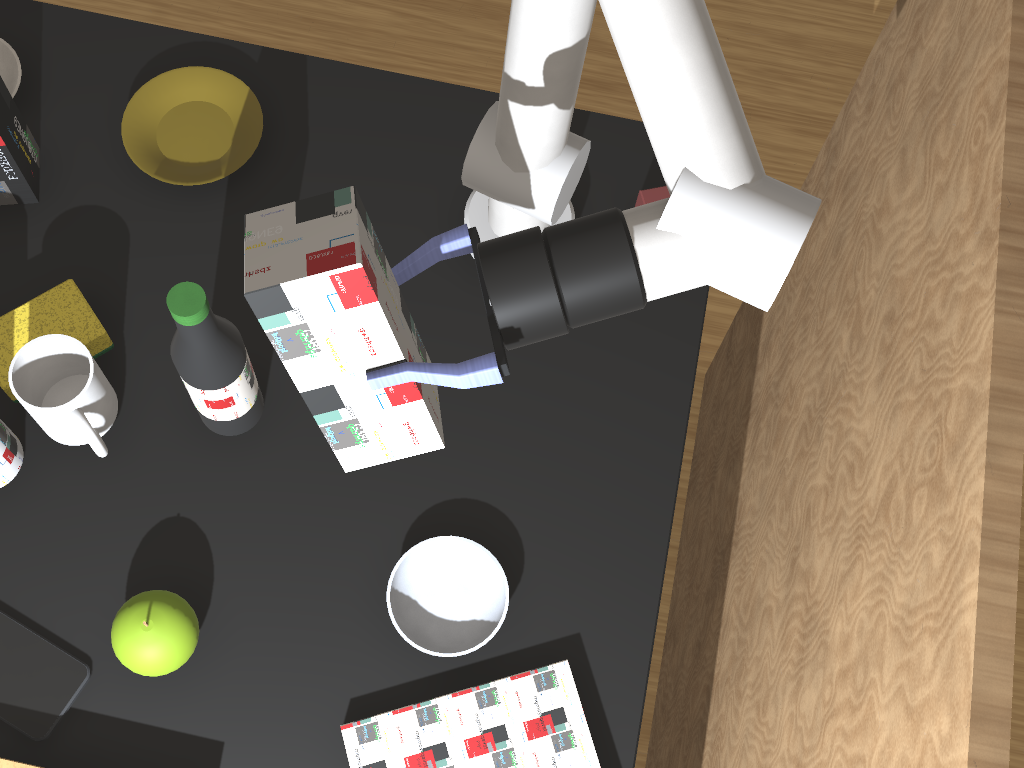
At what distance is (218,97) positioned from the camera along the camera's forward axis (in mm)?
1308

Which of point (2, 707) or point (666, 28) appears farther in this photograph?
point (2, 707)

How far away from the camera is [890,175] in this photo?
1.007 meters

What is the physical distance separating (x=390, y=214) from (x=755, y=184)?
0.527 meters

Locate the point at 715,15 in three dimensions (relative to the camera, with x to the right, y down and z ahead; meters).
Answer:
(0.347, -0.629, 2.167)

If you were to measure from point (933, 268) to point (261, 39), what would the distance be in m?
1.522

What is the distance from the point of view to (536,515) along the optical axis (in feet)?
3.832

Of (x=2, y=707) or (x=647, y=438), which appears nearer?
(x=2, y=707)

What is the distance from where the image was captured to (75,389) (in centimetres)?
118.5

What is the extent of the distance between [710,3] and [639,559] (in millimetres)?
1321

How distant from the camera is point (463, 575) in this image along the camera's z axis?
1.139 meters

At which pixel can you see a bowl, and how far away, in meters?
(447, 596), 1.131 meters

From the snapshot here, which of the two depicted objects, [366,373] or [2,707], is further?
[2,707]

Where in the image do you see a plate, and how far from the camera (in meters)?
(192, 125), 1.298 meters

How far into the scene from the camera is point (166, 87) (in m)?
1.301

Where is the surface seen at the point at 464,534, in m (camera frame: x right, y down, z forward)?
(-0.043, 0.137, 1.158)

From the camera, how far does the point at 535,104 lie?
103.1 cm

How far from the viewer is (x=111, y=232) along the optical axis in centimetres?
125.2

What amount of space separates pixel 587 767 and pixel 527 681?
8.7 centimetres
